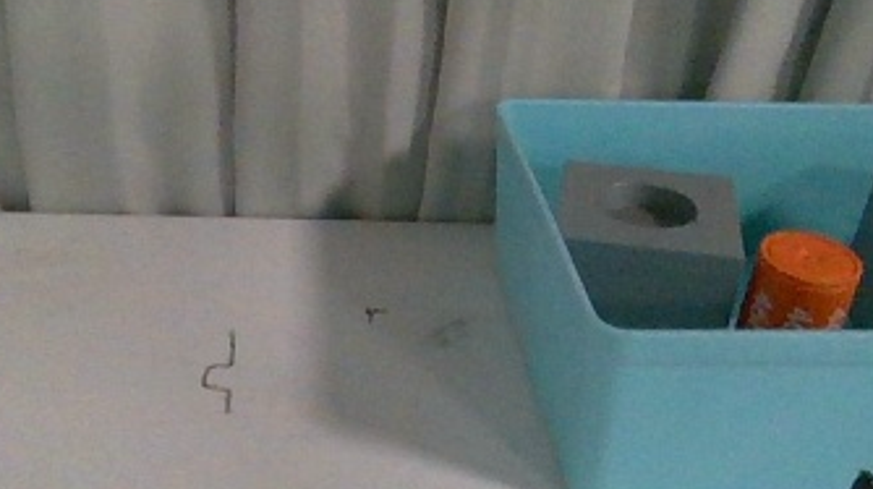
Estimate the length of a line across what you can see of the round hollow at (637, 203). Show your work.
True size ≈ 4.6 cm
Edges: (605, 203), (696, 203)
Apparent size = 696 - 605 = 91 px
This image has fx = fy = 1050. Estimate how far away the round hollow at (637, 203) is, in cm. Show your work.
Distance from the camera = focal length * true size / apparent size = 1050 * 4.6 / 91 = 53.1 cm
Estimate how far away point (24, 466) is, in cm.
48.5
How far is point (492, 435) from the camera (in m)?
0.508
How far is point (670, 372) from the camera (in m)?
0.411
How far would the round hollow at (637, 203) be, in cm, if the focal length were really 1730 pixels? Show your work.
Distance from the camera = focal length * true size / apparent size = 1730 * 4.6 / 91 = 87.5 cm
